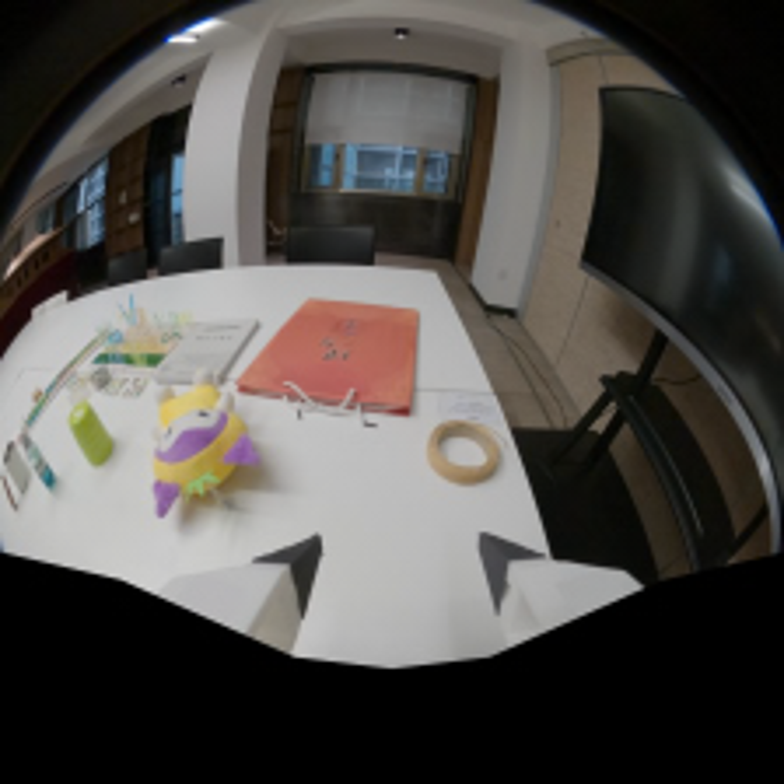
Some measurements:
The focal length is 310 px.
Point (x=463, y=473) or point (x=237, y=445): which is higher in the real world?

point (x=237, y=445)

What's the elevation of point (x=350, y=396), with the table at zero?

around 2.6 cm

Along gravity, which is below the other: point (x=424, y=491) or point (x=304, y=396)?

point (x=424, y=491)

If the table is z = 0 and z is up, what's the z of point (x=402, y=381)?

around 1.8 cm

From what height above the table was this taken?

around 32.3 cm

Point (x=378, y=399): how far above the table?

around 1.9 cm

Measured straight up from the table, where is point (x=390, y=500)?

around 0.0 cm

